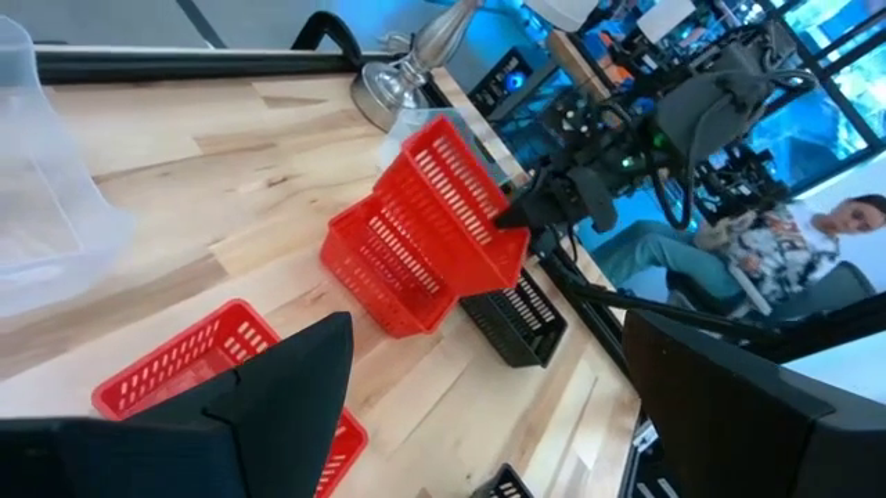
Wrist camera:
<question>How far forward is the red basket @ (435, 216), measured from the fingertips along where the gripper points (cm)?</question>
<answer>About 30.9 centimeters.</answer>
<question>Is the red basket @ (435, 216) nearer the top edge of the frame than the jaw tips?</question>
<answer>Yes.</answer>
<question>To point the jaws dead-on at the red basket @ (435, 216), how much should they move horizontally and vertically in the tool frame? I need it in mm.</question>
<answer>It's 22 millimeters to the left and 55 millimeters down in the gripper's frame.</answer>
